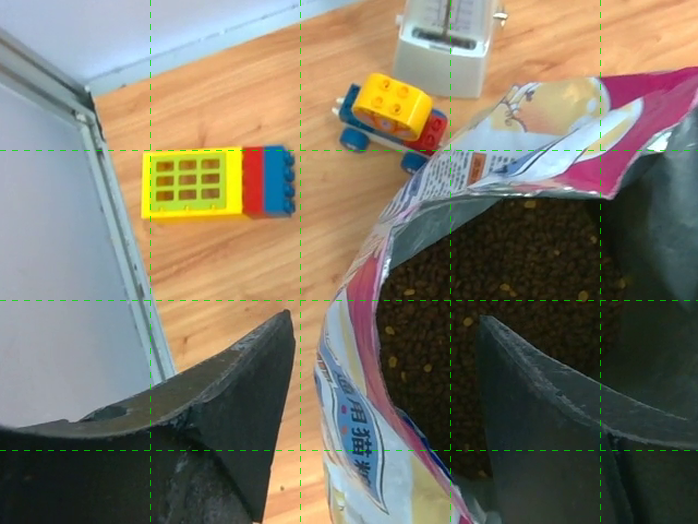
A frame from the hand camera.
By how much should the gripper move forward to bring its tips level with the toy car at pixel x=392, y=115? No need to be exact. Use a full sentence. The forward distance from the fingertips along the gripper's axis to the toy car at pixel x=392, y=115 is 10 inches.
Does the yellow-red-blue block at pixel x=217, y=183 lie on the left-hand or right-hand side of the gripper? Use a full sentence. Relative to my fingers, the yellow-red-blue block at pixel x=217, y=183 is on my left.
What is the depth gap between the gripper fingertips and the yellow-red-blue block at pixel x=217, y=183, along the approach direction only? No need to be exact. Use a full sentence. Along the gripper's pointing direction, the yellow-red-blue block at pixel x=217, y=183 lies ahead of the fingertips by 10 inches.
